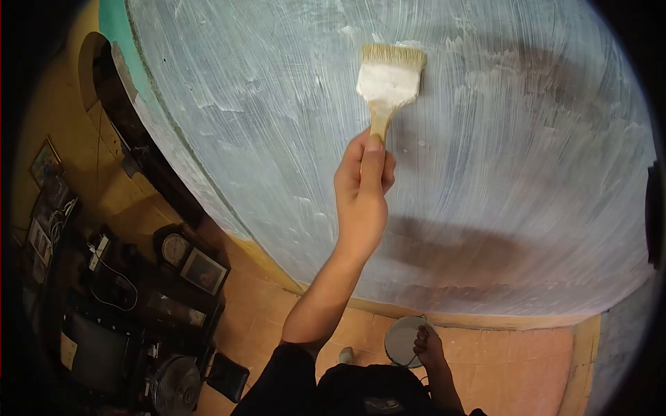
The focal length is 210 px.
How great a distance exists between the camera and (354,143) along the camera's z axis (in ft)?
0.745

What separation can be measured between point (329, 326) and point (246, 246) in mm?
802

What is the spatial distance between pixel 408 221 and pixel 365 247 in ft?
0.950

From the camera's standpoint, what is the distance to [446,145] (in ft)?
0.944

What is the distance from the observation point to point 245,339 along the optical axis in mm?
1410

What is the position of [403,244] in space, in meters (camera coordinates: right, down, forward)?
(0.187, 0.084, 0.575)

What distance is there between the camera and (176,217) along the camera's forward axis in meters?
1.367

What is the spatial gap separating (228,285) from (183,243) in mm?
588

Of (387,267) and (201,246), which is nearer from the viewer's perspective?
(387,267)

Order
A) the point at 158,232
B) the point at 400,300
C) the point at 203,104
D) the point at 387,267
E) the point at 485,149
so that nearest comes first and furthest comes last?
1. the point at 485,149
2. the point at 203,104
3. the point at 387,267
4. the point at 400,300
5. the point at 158,232

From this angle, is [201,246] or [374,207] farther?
[201,246]

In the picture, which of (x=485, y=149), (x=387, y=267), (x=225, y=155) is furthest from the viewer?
(x=387, y=267)

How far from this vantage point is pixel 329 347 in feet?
4.297

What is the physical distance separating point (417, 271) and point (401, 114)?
0.573 meters

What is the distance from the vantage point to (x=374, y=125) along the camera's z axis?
21.4 centimetres

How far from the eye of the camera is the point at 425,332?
1.630 ft

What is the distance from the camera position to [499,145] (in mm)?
245

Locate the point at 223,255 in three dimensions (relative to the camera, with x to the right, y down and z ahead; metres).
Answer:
(-1.095, 0.396, 1.837)

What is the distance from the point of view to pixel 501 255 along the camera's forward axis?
0.455 meters

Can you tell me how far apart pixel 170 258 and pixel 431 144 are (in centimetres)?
193.3

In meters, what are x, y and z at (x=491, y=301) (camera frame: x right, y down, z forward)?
(0.746, 0.420, 0.766)

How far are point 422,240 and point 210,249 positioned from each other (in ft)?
6.157

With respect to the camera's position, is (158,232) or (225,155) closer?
(225,155)
